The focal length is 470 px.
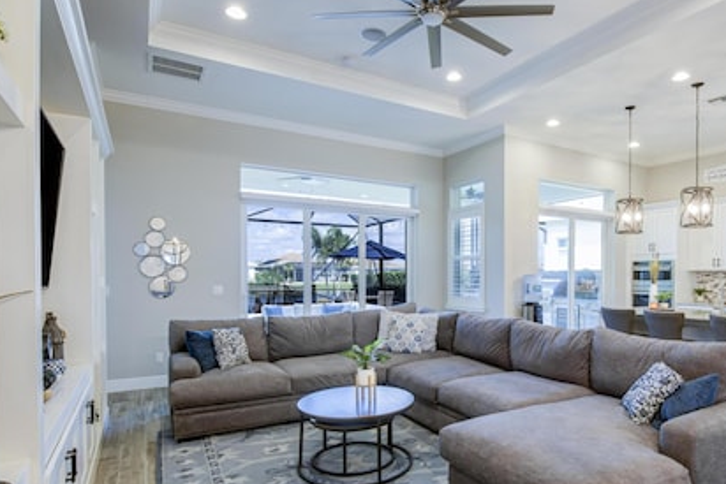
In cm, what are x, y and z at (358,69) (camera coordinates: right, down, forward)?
(2, -180, 523)

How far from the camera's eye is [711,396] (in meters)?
2.20

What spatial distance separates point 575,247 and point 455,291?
2.03 metres

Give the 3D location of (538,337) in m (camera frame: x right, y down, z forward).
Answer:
(1.54, 0.83, 3.81)

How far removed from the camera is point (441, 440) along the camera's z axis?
2.50 metres

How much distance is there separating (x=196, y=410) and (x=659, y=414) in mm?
3379

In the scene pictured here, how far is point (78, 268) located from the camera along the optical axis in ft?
11.5

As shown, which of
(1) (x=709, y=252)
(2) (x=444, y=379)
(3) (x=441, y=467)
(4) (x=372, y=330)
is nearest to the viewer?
(3) (x=441, y=467)

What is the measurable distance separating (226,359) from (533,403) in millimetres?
2795

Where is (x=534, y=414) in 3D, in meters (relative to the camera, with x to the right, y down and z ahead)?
(1.02, 1.03, 2.56)

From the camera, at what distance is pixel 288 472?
3.17 m

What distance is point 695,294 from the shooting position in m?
6.63

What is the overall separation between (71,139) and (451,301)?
520cm

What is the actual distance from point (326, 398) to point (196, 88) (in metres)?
3.77

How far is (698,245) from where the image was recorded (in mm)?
6576

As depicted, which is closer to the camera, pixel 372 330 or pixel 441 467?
pixel 441 467

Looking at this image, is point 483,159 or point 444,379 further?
point 483,159

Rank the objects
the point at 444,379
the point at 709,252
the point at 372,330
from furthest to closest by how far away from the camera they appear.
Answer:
the point at 709,252 > the point at 372,330 > the point at 444,379

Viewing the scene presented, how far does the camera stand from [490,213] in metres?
6.41

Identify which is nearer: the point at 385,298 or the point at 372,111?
the point at 372,111

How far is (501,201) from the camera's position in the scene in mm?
6223

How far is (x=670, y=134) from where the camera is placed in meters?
6.06

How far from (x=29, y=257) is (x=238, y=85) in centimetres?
388
